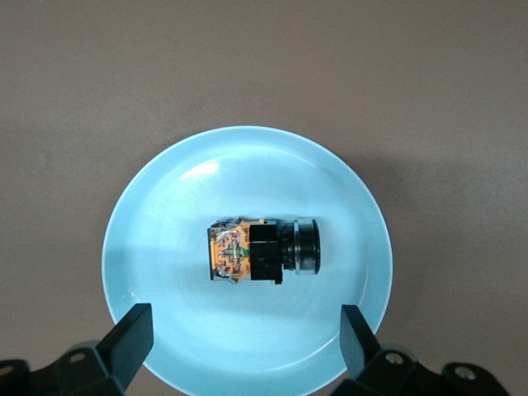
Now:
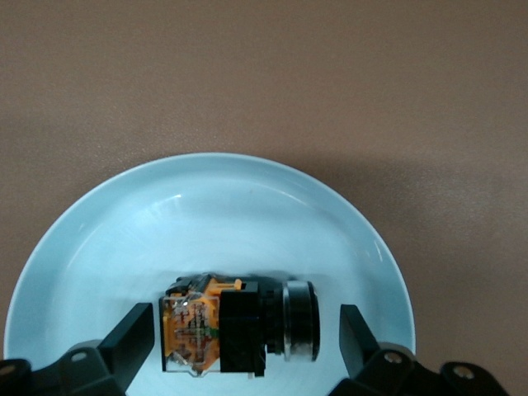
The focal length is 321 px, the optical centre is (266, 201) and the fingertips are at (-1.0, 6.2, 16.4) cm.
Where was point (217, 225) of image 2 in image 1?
[244, 181]
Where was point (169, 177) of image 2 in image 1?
[209, 146]
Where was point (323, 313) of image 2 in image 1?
[323, 240]
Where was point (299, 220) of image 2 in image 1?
[308, 177]
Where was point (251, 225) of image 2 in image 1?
[270, 180]
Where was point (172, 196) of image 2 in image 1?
[211, 160]
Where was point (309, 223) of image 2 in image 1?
[314, 178]
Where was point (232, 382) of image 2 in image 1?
[259, 287]
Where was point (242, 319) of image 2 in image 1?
[265, 242]
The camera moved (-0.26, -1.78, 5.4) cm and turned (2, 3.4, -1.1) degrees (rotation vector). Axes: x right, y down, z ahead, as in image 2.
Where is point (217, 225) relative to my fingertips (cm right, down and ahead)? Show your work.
Same point in image 1: (244, 181)
Lens distortion: small
Corrected for the turn = (244, 181) rotated by (-2, -3.4, 1.1) degrees = (225, 192)
Parallax in y = 192 - 225 = -33 px
Pixels from centre = 192 - 201 = -9 px
Depth = (focal length · move down - pixels from centre · move ahead) / parallax = (321 · (-1.78) - (-9) · 5.4) / (-33) = (-571.38 - (-48.6)) / (-33) = -522.78 / (-33) = 15.8 cm
Right of the camera = (x - centre x) · depth / focal length = (217 - 266) · 15.8 / 321 = -2.4 cm
Down from the camera = (y - centre y) · depth / focal length = (225 - 201) · 15.8 / 321 = 1.2 cm
Offset = (right, down, depth) - fingertips = (-2.4, 1.2, 15.8) - (-1.0, 6.2, 16.4) = (-1.4, -5.0, -0.6) cm
If I closed now, would that point be between the fingertips? no
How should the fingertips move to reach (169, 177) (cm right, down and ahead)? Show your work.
Same point in image 1: (209, 146)
Lens distortion: small
Corrected for the turn = (209, 146) rotated by (-2, -3.4, 1.1) degrees = (190, 156)
Parallax in x = 190 - 169 = 21 px
Pixels from centre = 190 - 266 = -76 px
Depth = (focal length · move right - pixels from centre · move ahead) / parallax = (321 · (-0.26) - (-76) · 5.4) / 21 = (-83.46 - (-410.4)) / 21 = 326.94 / 21 = 15.6 cm
Right of the camera = (x - centre x) · depth / focal length = (169 - 266) · 15.6 / 321 = -4.7 cm
Down from the camera = (y - centre y) · depth / focal length = (177 - 201) · 15.6 / 321 = -1.2 cm
Offset = (right, down, depth) - fingertips = (-4.7, -1.2, 15.6) - (-1.0, 6.2, 16.4) = (-3.7, -7.4, -0.8) cm
If I closed now, would that point be between the fingertips? no
